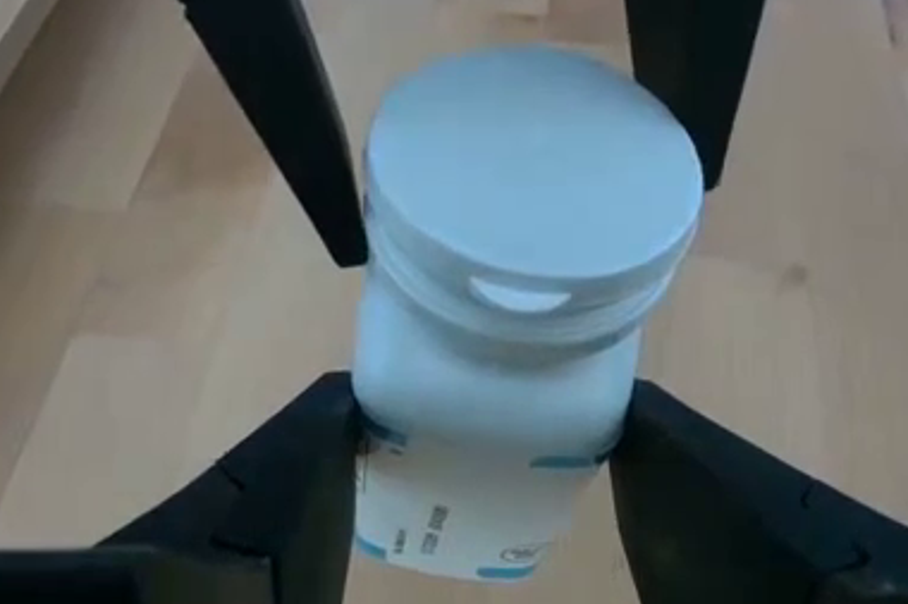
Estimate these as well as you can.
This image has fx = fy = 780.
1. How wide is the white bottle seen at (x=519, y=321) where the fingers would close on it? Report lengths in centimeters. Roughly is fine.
Probably around 3cm.
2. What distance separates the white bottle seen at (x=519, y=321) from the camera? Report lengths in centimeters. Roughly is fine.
That's 8cm.
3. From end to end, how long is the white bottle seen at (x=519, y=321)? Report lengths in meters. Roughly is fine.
0.08m end to end.
